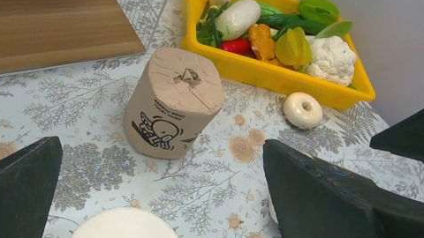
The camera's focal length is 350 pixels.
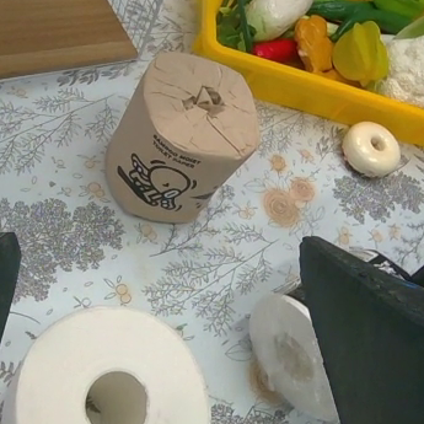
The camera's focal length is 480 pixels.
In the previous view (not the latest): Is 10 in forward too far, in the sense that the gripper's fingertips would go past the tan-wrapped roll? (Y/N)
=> Y
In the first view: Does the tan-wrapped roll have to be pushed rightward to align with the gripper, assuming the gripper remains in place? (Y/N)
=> N
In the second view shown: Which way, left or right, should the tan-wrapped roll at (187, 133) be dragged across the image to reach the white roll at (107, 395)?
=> Left
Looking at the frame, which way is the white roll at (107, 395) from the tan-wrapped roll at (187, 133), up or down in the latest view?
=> Down
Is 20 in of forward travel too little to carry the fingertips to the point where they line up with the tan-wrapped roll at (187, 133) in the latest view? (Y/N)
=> N
